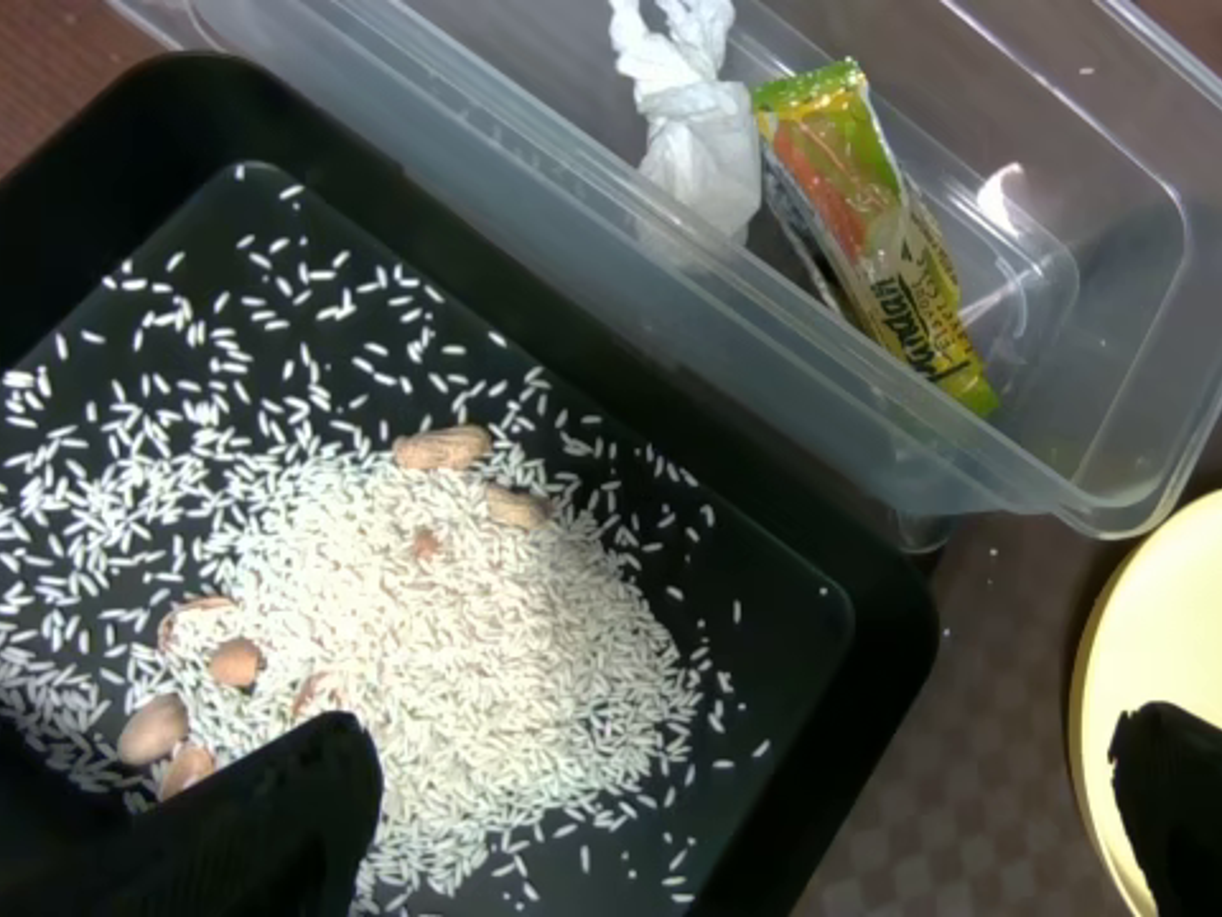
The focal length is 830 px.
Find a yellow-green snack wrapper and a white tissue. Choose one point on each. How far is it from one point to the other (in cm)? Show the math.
Yellow-green snack wrapper: at (861, 227), depth ≈ 27.7 cm
White tissue: at (701, 161), depth ≈ 25.1 cm
Gap across the image ≈ 5.4 cm
Depth gap = 27.7 − 25.1 = 2.6 cm
Distance = √(gap across the image² + depth gap²) = √(5.4² + 2.6²) = 6.0 cm
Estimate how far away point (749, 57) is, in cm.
29.8
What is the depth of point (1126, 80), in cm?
23.5
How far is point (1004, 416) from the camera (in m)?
0.287
